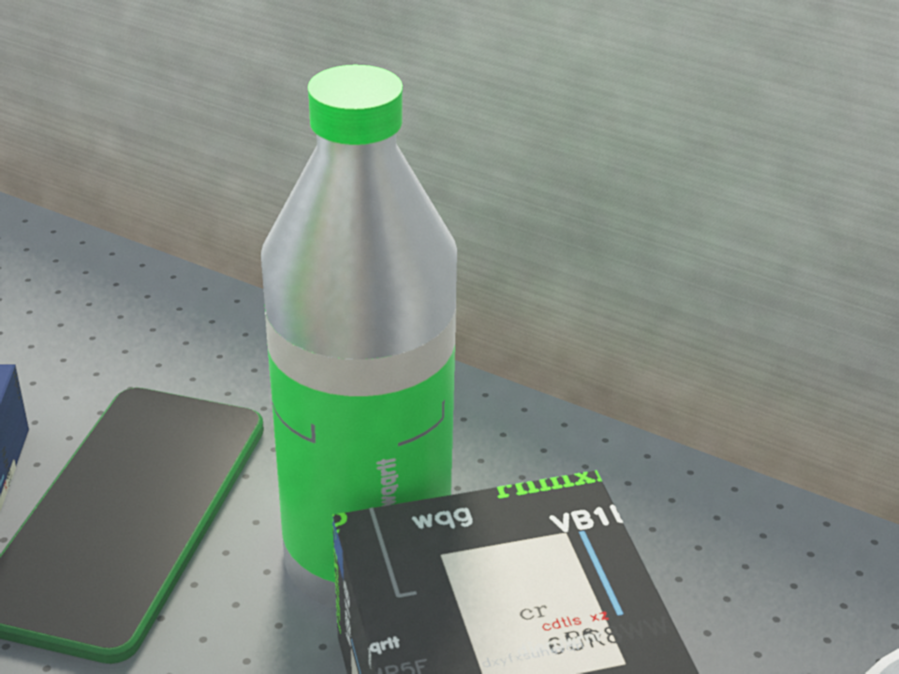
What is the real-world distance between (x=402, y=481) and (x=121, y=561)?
127mm

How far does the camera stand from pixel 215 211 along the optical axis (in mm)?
819

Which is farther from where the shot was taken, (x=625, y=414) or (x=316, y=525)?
(x=625, y=414)

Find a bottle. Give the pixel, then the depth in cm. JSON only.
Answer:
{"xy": [357, 326], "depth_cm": 47.1}

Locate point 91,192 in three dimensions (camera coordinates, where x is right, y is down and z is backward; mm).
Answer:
(-219, -88, -868)

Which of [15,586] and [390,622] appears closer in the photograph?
[390,622]

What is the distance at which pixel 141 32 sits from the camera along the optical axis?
0.774 m

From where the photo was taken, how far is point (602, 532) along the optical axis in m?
0.498

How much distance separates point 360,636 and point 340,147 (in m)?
0.162

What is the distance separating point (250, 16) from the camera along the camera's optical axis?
728mm

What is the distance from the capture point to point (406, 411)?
499mm

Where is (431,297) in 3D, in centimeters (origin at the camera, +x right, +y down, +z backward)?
(-0.6, -1.3, -47.7)

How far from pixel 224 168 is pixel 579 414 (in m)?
0.269

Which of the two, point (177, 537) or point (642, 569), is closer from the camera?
point (642, 569)

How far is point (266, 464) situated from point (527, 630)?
0.643 feet

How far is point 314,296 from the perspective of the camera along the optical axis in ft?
1.536

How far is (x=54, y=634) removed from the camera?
53.3 centimetres

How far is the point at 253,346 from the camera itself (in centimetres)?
68.9
